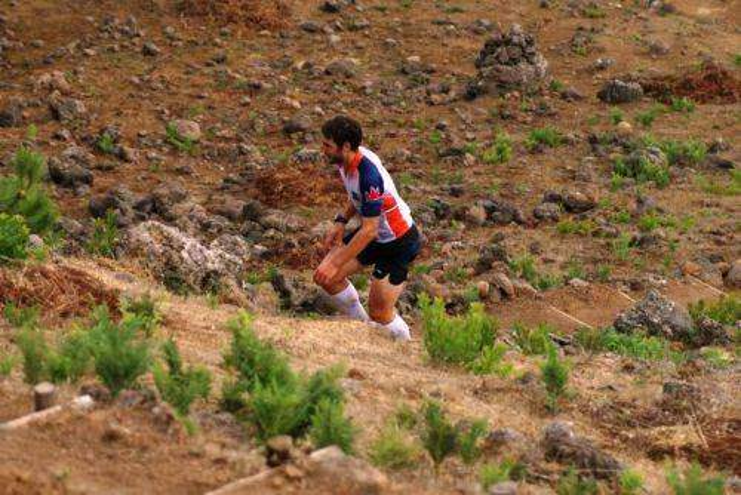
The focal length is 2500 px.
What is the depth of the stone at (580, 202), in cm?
2775.0
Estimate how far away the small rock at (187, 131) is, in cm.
3120.3
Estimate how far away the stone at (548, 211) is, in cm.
2721.9
